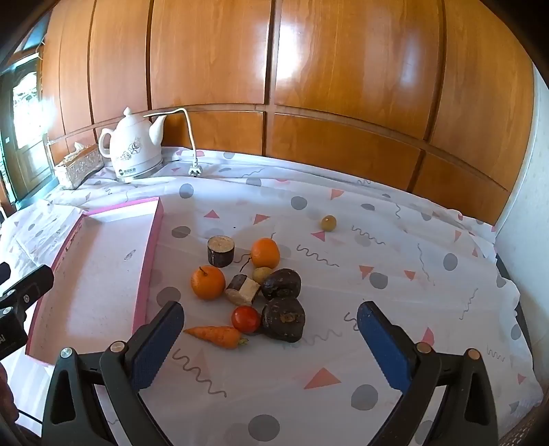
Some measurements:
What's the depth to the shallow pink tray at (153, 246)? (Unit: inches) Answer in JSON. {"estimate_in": 10.7}
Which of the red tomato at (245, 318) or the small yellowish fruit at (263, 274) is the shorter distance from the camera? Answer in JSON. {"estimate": "red tomato"}
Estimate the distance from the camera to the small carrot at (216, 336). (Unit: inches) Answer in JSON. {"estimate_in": 7.3}
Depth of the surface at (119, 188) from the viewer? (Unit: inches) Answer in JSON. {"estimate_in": 16.3}
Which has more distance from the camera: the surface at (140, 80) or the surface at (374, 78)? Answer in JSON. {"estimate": "surface at (140, 80)"}
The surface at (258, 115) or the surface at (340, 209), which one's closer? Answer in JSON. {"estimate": "surface at (340, 209)"}
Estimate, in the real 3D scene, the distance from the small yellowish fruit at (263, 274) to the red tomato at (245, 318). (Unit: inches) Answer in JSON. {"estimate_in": 2.4}
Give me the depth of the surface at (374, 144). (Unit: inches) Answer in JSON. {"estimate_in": 16.4}
